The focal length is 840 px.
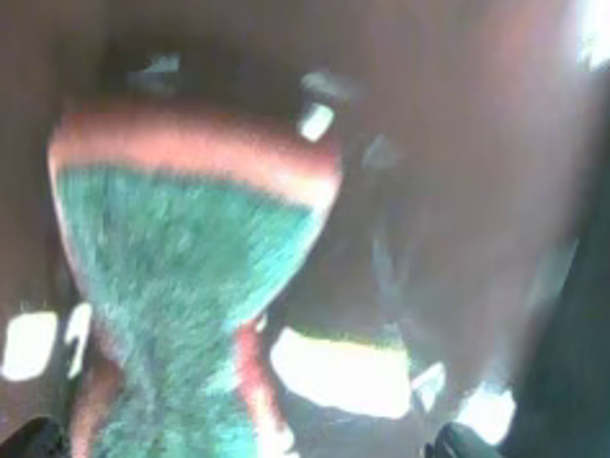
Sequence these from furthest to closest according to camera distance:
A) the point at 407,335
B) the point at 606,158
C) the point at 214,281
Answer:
the point at 407,335 > the point at 606,158 > the point at 214,281

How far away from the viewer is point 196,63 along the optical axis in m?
0.168

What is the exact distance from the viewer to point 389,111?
0.175 m

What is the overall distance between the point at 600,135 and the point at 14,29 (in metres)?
0.123

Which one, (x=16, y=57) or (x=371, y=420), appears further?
(x=371, y=420)

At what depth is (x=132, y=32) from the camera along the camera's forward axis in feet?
0.539

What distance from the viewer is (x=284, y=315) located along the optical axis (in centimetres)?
19.5

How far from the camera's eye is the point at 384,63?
0.170 meters

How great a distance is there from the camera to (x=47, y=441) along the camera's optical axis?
3.42 inches

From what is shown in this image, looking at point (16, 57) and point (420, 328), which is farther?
point (420, 328)

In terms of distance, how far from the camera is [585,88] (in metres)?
0.175

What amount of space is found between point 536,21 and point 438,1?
0.020 metres

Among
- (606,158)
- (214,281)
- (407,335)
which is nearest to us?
(214,281)

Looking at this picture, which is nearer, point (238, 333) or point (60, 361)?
point (238, 333)

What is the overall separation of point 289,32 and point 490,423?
109 millimetres

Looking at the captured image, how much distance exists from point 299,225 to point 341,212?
0.031m

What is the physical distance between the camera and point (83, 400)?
186 mm

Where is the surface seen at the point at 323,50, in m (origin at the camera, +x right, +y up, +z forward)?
(0.003, 0.036, 0.168)

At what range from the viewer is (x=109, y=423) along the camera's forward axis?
0.177 metres

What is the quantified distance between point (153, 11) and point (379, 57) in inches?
1.84

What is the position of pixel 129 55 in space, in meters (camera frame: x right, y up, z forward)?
(-0.036, 0.035, 0.166)

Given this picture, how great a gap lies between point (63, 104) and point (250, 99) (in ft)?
0.128

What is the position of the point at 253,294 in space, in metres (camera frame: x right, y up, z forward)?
(-0.010, -0.012, 0.160)
